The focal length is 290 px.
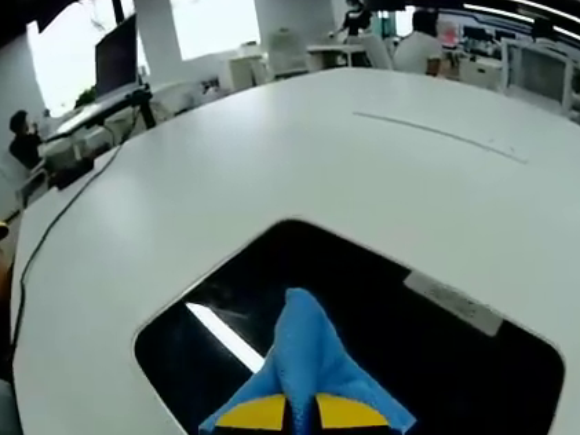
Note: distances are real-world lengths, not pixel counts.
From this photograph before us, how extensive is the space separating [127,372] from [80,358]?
5.0 centimetres

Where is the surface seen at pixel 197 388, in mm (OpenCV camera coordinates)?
(-48, 86, 125)

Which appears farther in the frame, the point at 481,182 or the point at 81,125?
the point at 81,125

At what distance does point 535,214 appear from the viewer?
211mm

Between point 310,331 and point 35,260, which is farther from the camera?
point 35,260

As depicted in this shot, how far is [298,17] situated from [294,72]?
3.205 meters

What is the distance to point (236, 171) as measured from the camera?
33.6 centimetres

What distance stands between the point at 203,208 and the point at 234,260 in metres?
0.098

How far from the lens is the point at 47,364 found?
145 mm

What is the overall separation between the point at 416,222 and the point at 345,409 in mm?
172

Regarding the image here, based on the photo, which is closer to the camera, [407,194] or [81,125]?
[407,194]

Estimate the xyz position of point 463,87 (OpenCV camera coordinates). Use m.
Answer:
(0.522, -0.423, 0.719)

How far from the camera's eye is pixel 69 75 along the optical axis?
3067 mm

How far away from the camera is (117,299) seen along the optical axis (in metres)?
0.193

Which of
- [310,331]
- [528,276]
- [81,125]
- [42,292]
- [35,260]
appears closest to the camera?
[310,331]

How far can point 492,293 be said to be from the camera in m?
0.151

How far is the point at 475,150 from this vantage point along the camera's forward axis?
0.328 metres

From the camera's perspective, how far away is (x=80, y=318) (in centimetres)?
18.1

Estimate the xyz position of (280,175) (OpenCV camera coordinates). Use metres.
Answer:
(-0.010, -0.045, 0.309)

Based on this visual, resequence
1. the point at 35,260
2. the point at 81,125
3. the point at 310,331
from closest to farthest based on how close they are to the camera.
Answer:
the point at 310,331
the point at 35,260
the point at 81,125

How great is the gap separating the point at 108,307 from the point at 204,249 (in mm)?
92

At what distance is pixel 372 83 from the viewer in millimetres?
721

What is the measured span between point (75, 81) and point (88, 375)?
4.837m
